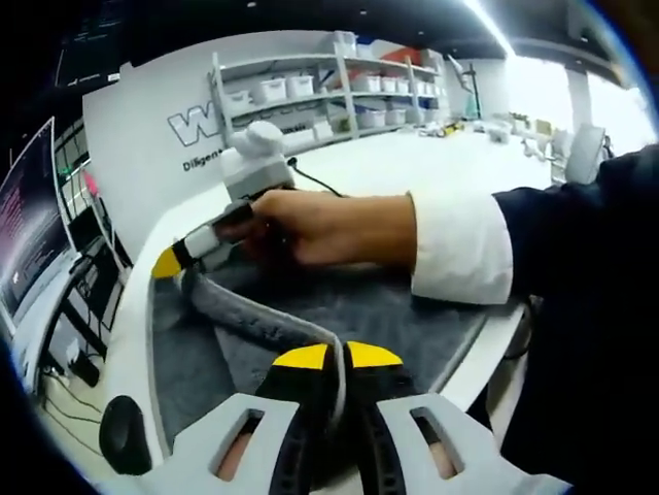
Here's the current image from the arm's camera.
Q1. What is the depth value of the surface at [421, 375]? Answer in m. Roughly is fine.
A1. Approx. 0.12 m

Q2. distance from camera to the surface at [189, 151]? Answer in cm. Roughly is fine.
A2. Approx. 205 cm

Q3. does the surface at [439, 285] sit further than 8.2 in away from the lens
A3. No

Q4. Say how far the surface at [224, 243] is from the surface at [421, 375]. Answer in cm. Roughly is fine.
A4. Approx. 21 cm

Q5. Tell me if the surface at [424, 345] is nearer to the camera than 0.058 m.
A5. No

